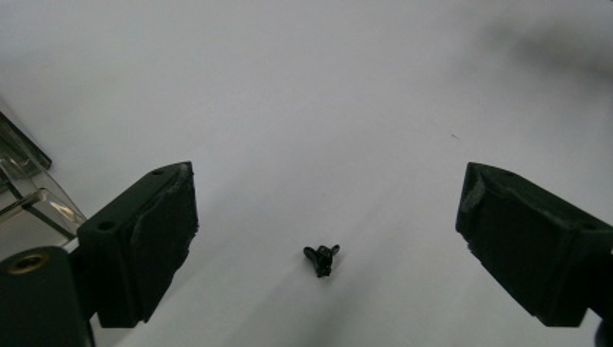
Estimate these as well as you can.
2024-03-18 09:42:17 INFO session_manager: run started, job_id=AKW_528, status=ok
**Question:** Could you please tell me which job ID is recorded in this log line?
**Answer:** The job ID recorded in the log line is AKW_528.

**Question:** Between the small black winged screw @ (323, 259) and the white table @ (326, 87), how far is it? In centimeters, please.
**Answer:** 12.1

**Question:** Okay, the surface at (44, 81) versus the surface at (271, 331): which one's closer to the camera?
**Answer:** surface at (271, 331)

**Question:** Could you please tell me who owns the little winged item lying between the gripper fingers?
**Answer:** Can't tell from the photo.

**Question:** How far is the white table @ (326, 87) from me, looking through this camera? In centimeters, please.
**Answer:** 21.1

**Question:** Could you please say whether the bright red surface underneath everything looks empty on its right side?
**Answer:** The surface is actually a pale white or grey rather than bright red, and its right side looks mostly empty.

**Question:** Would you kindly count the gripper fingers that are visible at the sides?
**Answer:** Two.

